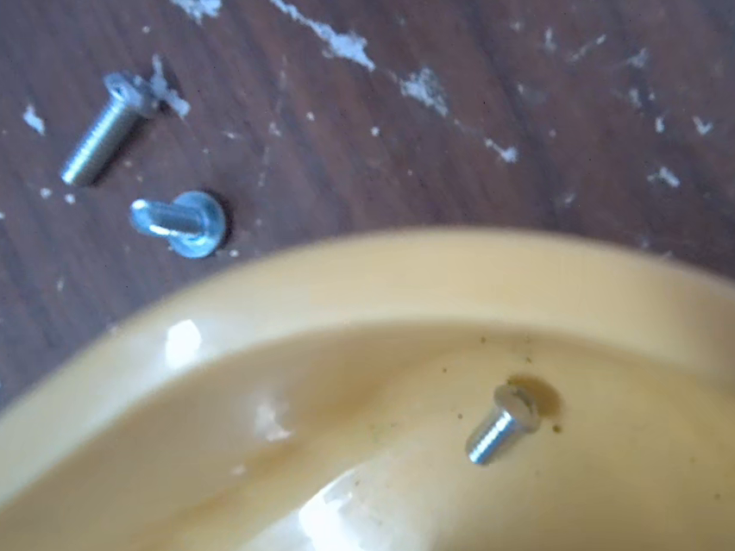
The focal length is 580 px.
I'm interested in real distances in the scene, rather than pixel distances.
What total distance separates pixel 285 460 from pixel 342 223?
4.2 centimetres

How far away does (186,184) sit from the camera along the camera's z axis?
12.1cm

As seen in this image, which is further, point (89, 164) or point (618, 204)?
point (89, 164)

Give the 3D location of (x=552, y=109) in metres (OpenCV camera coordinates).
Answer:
(0.032, -0.026, 0.098)

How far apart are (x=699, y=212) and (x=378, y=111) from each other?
0.06m

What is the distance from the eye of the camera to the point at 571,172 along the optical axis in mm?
96

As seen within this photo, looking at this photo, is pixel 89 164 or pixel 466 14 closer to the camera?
pixel 466 14

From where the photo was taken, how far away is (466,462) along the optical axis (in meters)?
0.10

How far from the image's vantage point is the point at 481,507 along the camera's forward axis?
9.8cm

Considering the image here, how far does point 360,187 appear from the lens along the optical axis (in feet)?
0.36

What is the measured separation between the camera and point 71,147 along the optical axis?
0.13m

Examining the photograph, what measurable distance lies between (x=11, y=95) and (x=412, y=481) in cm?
10.8

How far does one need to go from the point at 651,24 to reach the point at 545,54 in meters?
0.02

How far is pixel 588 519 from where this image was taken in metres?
0.09

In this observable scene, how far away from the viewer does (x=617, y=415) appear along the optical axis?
0.301 ft

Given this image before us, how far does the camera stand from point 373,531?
0.342 feet

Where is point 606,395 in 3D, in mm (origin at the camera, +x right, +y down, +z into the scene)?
(41, 19, 92)

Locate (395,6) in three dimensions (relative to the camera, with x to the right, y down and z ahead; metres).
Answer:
(0.006, -0.044, 0.108)

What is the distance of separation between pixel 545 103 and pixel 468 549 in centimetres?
7.4

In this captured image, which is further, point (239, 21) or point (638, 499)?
point (239, 21)
